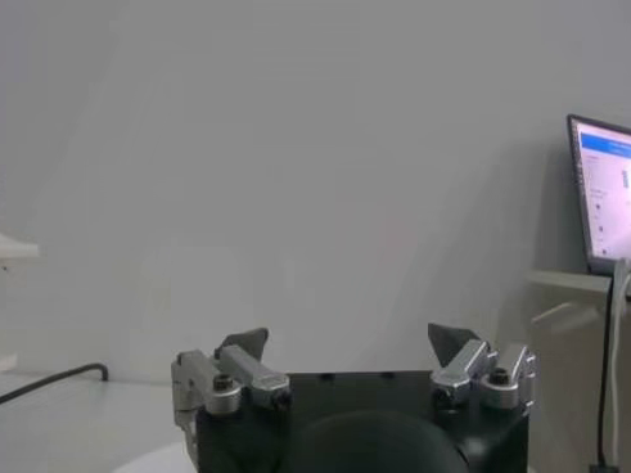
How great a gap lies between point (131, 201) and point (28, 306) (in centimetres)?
18.6

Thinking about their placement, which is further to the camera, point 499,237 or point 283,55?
point 499,237

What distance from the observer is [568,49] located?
0.729 metres

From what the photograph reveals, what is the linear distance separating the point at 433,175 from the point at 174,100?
0.402 m

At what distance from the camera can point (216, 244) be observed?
608 millimetres

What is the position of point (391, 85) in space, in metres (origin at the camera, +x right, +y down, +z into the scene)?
(0.119, -0.235, 0.659)

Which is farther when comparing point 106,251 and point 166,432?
point 106,251

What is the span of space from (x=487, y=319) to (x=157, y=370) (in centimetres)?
52.1

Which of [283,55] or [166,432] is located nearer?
[166,432]

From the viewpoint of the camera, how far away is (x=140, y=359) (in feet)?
1.935

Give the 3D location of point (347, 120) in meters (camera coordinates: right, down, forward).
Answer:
(0.050, -0.176, 0.645)

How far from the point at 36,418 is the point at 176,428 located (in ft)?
0.451

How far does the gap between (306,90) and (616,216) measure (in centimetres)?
52.6

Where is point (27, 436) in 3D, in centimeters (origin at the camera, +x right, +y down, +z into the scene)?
(-26.5, 18.4, 39.8)

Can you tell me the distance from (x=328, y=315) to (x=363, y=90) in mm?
347

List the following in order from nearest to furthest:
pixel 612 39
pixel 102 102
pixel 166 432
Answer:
1. pixel 166 432
2. pixel 102 102
3. pixel 612 39

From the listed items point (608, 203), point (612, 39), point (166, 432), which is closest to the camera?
point (166, 432)

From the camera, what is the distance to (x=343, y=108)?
25.31 inches

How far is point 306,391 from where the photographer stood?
0.518 ft

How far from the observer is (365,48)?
2.126 ft

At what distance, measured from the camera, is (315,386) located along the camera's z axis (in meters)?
0.161

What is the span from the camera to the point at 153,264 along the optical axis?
1.941 feet

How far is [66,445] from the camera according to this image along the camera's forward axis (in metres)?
0.390
